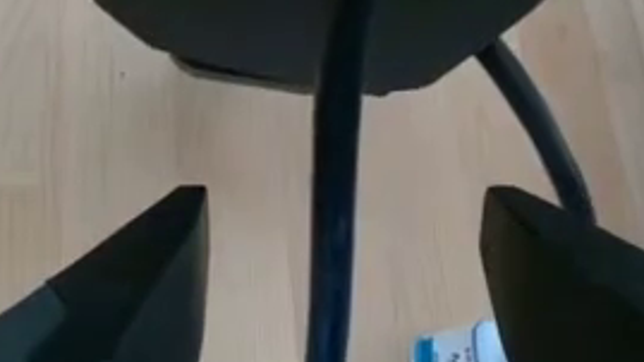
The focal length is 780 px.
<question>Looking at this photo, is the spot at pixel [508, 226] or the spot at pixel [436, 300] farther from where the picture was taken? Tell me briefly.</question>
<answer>The spot at pixel [436, 300], I'd say.</answer>
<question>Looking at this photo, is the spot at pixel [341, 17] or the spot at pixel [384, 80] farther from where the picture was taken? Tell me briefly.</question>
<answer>The spot at pixel [384, 80], I'd say.</answer>
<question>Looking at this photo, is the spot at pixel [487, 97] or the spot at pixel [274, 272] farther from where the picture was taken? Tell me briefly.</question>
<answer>The spot at pixel [487, 97], I'd say.</answer>
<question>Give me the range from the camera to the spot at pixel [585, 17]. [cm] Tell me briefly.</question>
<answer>Roughly 44.1 cm from the viewpoint.</answer>
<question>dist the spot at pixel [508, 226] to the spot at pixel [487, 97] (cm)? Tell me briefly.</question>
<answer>Around 31.0 cm.</answer>
